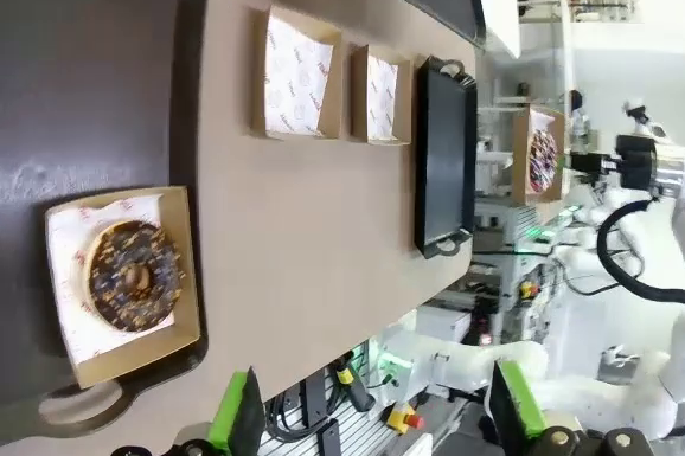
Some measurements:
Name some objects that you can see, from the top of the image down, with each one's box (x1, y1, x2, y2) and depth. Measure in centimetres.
black rectangular tray: [415, 57, 478, 258]; 88.0 cm
sprinkled donut: [529, 130, 557, 193]; 59.0 cm
chocolate donut: [85, 220, 183, 332]; 30.9 cm
red emergency stop button: [404, 413, 424, 429]; 110.2 cm

